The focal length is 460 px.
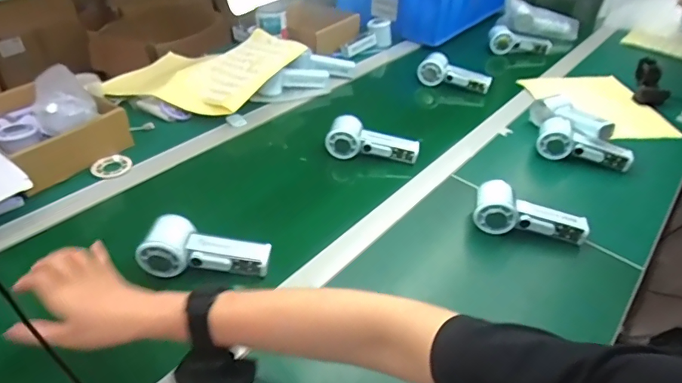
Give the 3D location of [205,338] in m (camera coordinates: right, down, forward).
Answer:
(-0.116, 0.126, 0.392)

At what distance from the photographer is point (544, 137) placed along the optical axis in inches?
31.75

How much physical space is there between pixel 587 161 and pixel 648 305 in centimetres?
69.6

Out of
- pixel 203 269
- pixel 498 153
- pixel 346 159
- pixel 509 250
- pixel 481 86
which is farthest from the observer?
pixel 481 86

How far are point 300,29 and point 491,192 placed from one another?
957 millimetres

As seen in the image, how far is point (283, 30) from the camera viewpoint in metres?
1.04

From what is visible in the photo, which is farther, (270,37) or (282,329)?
(270,37)

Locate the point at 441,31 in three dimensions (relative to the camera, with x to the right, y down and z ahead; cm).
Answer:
(28.4, -45.5, 130.5)

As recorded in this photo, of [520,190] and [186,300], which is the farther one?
[520,190]

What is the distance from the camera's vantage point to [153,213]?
84.9 centimetres

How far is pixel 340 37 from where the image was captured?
44.85 inches

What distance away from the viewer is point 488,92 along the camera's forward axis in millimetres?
1026

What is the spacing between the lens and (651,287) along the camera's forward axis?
120.9 cm

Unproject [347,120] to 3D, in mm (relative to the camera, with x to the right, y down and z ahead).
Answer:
(11, -121, 785)

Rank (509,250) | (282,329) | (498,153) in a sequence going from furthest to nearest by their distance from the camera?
(498,153), (509,250), (282,329)

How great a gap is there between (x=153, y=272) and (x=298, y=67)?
0.59 m

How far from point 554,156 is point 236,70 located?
2.077ft

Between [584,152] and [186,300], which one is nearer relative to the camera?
[186,300]

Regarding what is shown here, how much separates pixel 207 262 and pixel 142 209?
343 mm

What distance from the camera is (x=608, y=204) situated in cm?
92.3

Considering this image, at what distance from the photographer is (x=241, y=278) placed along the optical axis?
587mm

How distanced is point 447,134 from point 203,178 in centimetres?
62.2

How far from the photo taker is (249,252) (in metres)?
0.58
